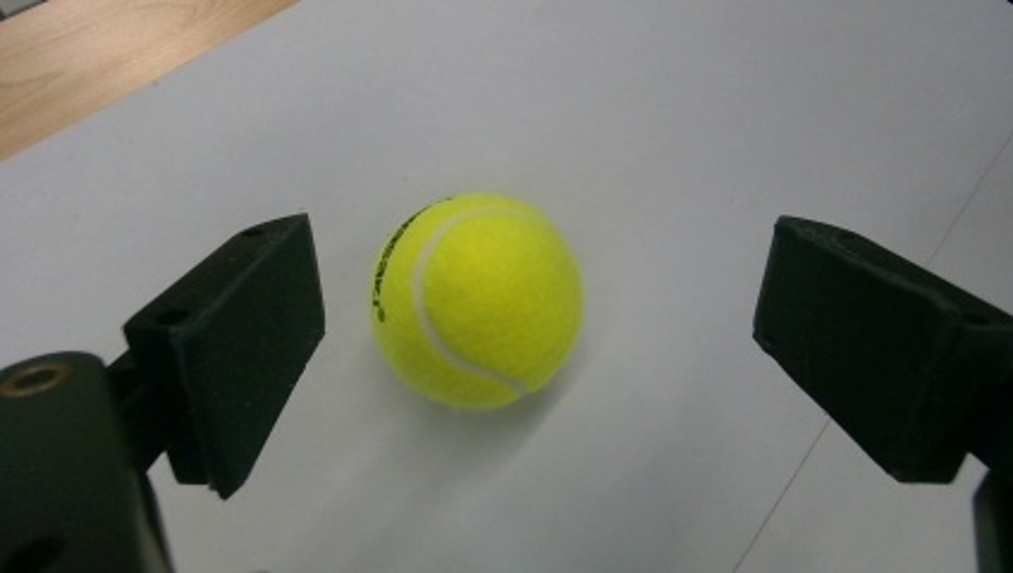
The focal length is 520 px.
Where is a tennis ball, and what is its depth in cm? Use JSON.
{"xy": [479, 299], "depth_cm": 13.5}
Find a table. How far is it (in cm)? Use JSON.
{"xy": [717, 144], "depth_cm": 24.5}
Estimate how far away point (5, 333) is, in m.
0.18
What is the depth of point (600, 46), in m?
0.26
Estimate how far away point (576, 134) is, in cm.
23.7
